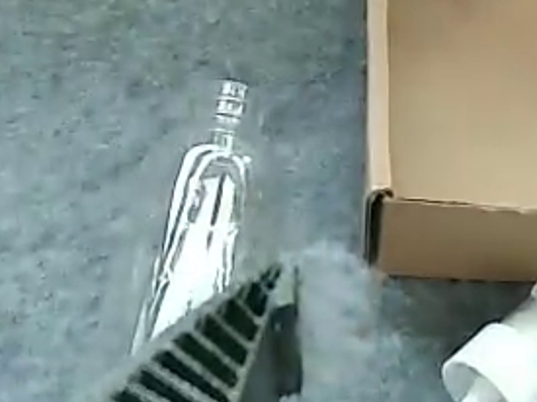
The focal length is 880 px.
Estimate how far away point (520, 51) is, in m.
0.295
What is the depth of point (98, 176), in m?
0.264
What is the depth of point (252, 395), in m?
0.110
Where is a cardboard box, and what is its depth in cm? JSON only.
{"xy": [381, 36], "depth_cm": 24.4}
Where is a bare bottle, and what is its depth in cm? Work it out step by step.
Location: (196, 242)
Endpoints: (167, 210), (259, 234)
Apparent size = √((259 − 167)² + (234 − 210)²) = 95 px
Real size ≈ 2.8 cm
Distance from the camera = focal length × real size ÷ apparent size = 880 × 2.8 ÷ 95 = 25.9 cm
